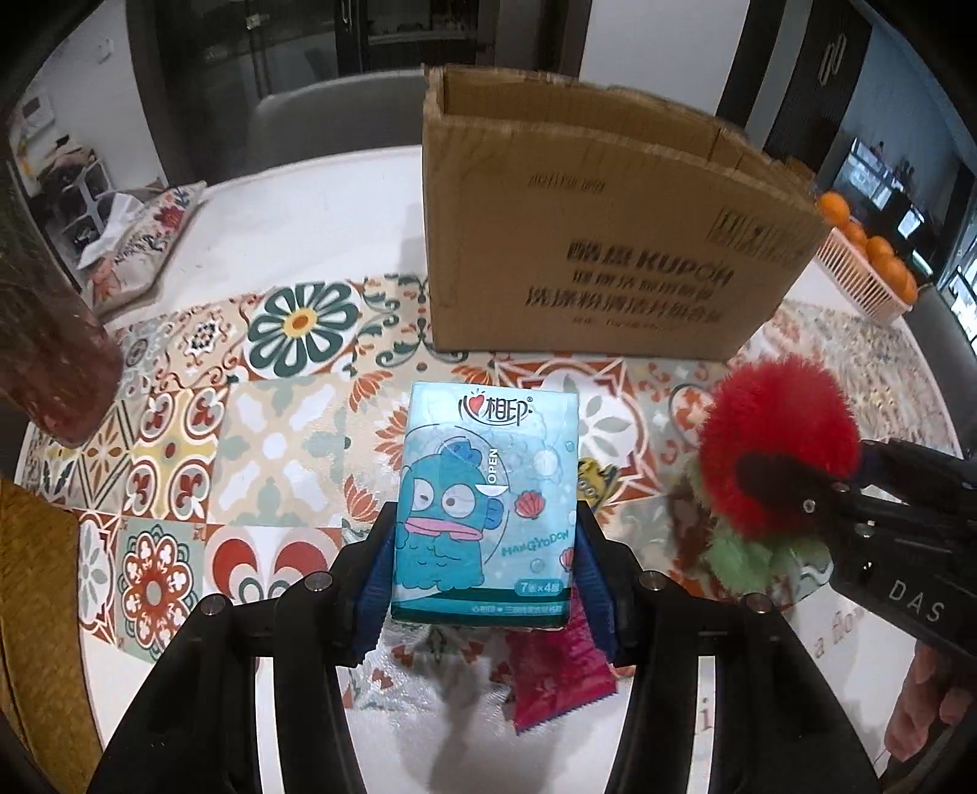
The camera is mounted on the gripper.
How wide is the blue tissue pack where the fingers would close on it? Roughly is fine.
50 mm
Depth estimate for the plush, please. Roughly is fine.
105 mm
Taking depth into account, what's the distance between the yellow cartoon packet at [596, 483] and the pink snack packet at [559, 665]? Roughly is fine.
89 mm
